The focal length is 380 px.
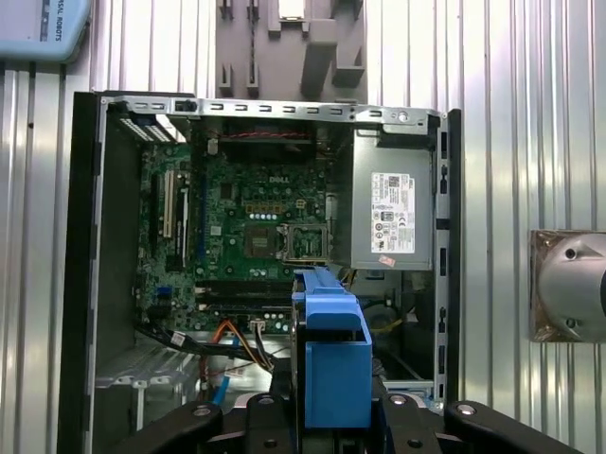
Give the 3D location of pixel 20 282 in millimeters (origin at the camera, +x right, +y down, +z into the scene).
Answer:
(-374, 68, 495)

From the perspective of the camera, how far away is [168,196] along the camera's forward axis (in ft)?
1.572

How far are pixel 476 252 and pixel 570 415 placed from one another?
0.887 ft

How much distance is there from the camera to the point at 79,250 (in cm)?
33.0

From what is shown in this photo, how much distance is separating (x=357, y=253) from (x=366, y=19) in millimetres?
375

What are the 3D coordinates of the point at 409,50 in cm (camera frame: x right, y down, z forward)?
(15.7, -26.2, 54.0)

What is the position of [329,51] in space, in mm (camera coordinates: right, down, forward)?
(30, -191, 397)

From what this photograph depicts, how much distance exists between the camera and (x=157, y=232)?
0.485 meters

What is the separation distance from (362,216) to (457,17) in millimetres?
392

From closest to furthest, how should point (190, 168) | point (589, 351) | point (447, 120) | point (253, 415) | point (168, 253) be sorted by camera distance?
point (253, 415) → point (447, 120) → point (190, 168) → point (168, 253) → point (589, 351)

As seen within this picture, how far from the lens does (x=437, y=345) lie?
351 millimetres

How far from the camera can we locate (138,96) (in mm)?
342

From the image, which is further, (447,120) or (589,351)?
(589,351)

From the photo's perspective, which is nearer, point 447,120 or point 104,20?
point 447,120

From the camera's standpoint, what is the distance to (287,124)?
35.6cm

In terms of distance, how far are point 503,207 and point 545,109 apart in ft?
0.532

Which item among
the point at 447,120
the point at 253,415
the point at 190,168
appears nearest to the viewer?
the point at 253,415

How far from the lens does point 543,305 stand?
520mm

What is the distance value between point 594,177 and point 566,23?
235 millimetres

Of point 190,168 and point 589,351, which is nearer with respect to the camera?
point 190,168

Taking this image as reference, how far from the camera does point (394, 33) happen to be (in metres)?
0.540

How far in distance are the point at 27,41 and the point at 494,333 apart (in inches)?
29.03

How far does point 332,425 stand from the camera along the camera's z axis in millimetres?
113
